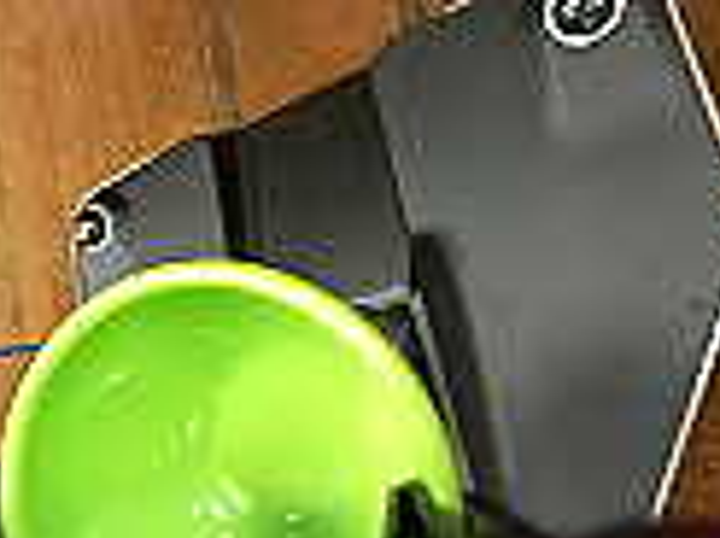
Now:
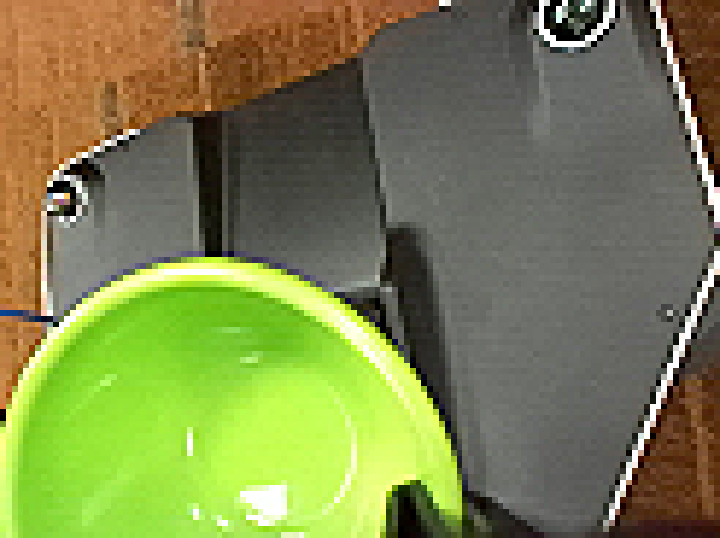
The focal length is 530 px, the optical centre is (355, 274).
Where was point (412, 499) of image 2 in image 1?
on the gripper
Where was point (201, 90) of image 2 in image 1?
hidden
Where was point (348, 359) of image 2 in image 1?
on the gripper
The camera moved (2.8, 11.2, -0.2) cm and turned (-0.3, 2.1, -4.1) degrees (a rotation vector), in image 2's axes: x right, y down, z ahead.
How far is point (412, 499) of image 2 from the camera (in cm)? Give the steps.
In image 1: it moves with the camera, so can't triangulate
Depth by eye ~ 11.2 cm
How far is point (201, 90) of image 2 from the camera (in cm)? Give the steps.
In image 1: hidden, so can't triangulate
Depth by eye ~ 86.6 cm
